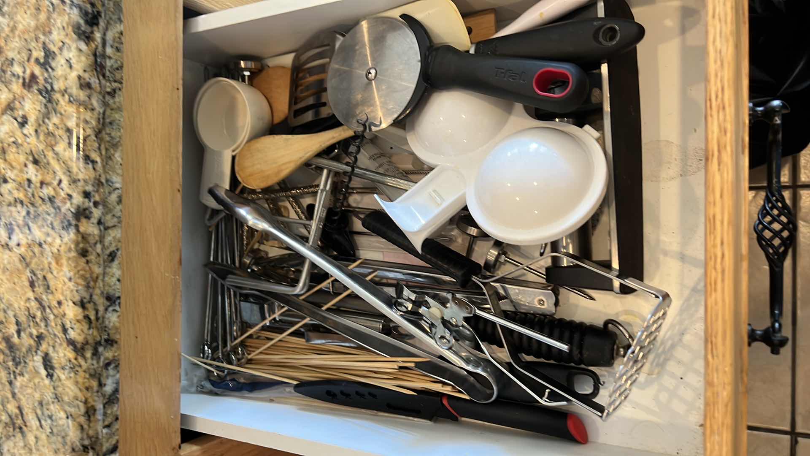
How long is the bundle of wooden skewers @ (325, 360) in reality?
Probably 25.0 cm.

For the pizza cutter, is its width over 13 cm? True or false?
False.

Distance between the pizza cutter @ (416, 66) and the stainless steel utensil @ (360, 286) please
17.3 cm or so.

